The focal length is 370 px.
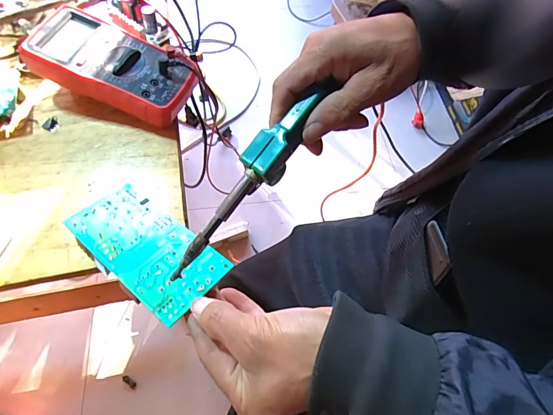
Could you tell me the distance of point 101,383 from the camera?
803 mm

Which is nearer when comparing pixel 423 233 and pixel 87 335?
pixel 423 233

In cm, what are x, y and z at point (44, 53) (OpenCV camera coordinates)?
(-25.1, -16.7, 36.9)

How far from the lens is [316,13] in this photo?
129.3 centimetres

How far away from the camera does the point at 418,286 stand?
1.228 feet

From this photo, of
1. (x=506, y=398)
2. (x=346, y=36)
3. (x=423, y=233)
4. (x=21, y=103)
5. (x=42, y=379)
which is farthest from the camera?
(x=42, y=379)

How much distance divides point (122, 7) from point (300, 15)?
1.010 metres

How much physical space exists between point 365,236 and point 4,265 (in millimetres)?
422

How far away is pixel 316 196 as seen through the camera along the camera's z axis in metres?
0.970

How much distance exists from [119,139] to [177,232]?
0.152m

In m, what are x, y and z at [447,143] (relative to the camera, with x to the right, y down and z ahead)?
(0.475, -0.187, 1.047)

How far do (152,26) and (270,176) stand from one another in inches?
13.00

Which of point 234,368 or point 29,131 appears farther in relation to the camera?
point 29,131

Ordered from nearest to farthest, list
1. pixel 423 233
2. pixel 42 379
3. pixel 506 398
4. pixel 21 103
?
pixel 506 398
pixel 423 233
pixel 21 103
pixel 42 379

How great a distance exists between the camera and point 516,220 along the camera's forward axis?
0.846 ft

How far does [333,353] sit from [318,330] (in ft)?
0.054

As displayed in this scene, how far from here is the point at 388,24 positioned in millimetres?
271

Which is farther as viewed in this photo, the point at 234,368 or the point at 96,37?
the point at 96,37

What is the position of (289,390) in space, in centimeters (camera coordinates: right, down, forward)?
(0.7, 11.3, 25.0)

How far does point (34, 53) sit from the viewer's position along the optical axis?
36.7 cm

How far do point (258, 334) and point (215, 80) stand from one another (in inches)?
42.37

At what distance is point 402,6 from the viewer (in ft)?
0.944

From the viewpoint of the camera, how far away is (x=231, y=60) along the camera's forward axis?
3.791 ft
